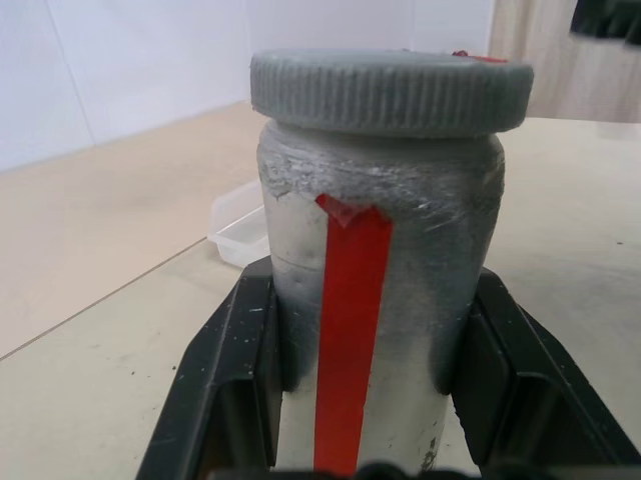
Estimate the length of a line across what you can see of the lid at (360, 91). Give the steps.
True size ≈ 4.2 cm
Edges: (252, 86), (528, 99)
Apparent size = sqrt((528 - 252)^2 + (99 - 86)^2) = 276 px
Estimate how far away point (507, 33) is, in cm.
76.5
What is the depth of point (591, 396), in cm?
6.0
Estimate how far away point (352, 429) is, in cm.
7.6
